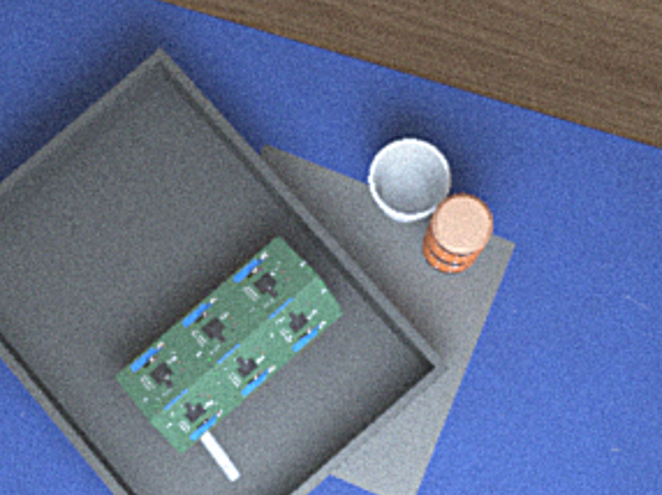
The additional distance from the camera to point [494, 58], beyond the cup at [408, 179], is 0.6 m.
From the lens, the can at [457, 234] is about 1.3 m away.
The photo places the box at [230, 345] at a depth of 1.3 m.
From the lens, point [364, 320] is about 1.4 m away.
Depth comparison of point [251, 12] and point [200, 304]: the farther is point [251, 12].
